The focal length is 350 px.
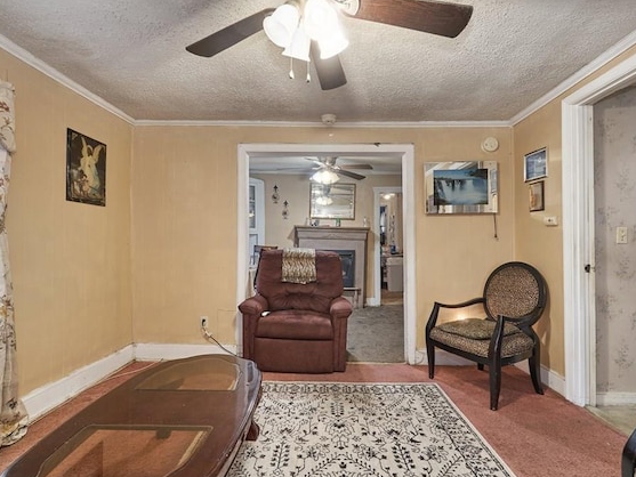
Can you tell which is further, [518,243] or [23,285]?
[518,243]

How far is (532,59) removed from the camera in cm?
215

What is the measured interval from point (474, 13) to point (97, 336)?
10.9ft

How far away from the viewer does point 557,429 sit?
207 cm

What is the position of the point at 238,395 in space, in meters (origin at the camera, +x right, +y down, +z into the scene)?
(-0.37, 0.72, 1.59)

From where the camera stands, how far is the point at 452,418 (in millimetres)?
2182

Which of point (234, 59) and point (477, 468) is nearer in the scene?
point (477, 468)

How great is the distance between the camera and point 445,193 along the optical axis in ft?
10.6

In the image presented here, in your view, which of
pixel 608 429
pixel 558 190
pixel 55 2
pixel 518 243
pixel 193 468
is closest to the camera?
pixel 193 468

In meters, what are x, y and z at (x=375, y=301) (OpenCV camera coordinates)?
(0.96, 1.06, 5.86)

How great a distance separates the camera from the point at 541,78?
7.85 feet

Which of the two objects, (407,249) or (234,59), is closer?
(234,59)

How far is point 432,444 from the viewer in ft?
6.24

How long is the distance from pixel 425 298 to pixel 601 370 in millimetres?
1330

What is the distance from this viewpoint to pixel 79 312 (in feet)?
8.51

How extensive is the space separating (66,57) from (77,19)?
0.51m

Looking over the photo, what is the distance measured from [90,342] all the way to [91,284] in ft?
1.47

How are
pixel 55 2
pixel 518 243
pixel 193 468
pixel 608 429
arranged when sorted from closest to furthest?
pixel 193 468 → pixel 55 2 → pixel 608 429 → pixel 518 243

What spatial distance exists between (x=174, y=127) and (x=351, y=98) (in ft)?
5.63

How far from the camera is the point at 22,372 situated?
2.12 meters

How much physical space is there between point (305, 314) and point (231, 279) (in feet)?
2.56

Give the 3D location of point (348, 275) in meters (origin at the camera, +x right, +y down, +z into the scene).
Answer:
(0.52, 0.62, 5.85)

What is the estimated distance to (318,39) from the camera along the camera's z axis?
1.43 meters
